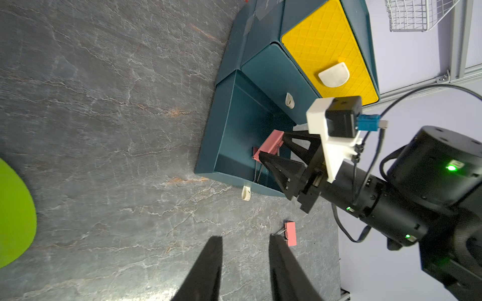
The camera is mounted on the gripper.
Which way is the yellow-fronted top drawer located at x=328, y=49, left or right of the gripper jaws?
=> right
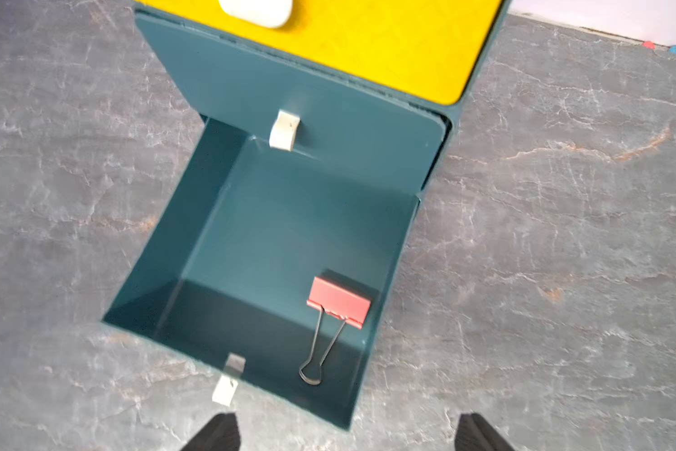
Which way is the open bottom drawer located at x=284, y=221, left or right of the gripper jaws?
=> left
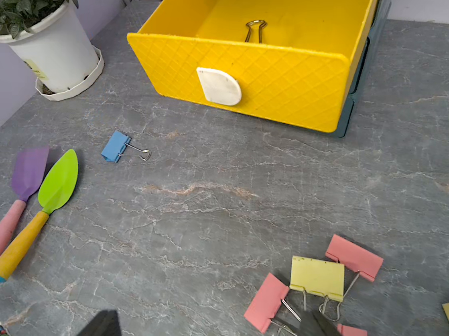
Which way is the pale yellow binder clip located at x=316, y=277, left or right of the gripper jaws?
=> right
